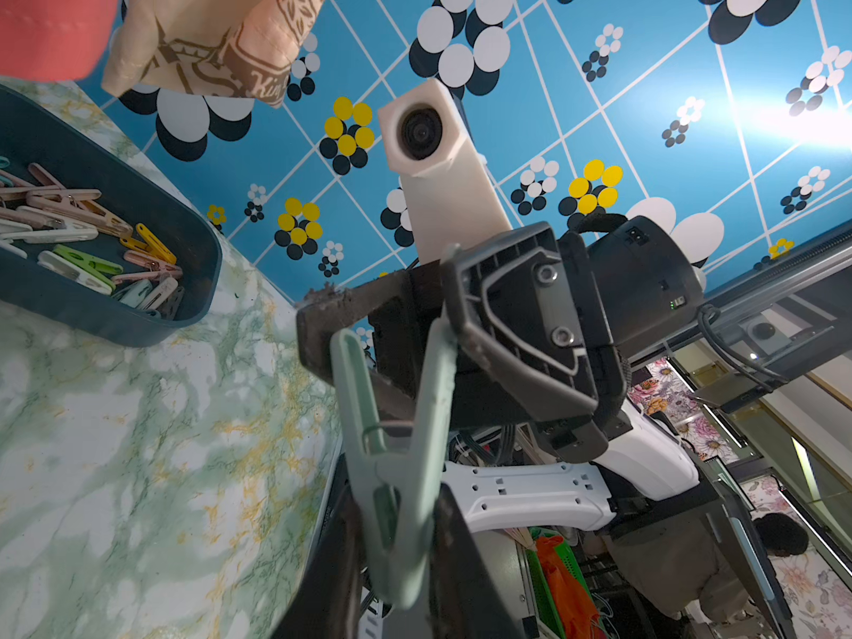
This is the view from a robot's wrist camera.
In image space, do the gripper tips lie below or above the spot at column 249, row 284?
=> below
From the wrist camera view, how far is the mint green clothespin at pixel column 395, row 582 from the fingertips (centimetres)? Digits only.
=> 2.7
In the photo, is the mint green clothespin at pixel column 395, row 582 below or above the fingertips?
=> below
